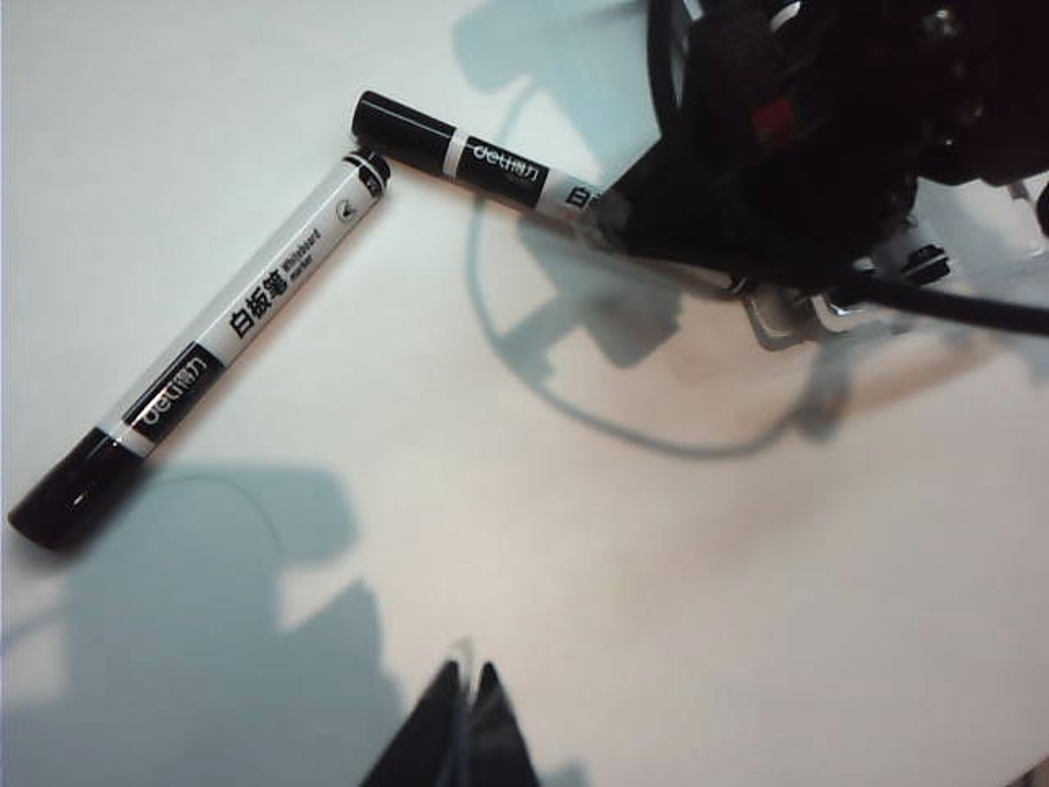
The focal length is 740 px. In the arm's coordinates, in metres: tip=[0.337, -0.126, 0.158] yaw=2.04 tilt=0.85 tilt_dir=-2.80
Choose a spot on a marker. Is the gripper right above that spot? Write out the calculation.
Marker: at (71, 500)
Going straight down, the gripper lands at: (438, 669)
Error right in the image ~ -0.098 m
Error up in the image ~ 0.039 m
Image right, in the arm's axes = (cos(yaw), sin(yaw)) = (cos(2.04), sin(2.04)) = (-0.452, 0.892)
Image up, in the arm's axes = (-sin(yaw), cos(yaw)) = (-0.892, -0.452)
Move = error right * image right + error up * image up = -0.098 * (-0.452, 0.892) + 0.039 * (-0.892, -0.452) = (0.010, -0.105) m
New position = tip + move = (0.337, -0.126) + (0.010, -0.105) = (0.347, -0.231) m
Length of the move = sqrt(0.010**2 + (-0.105)**2) = 0.105 m
Lined up (within 0.02 m)? 0.105 >= 0.02, so no
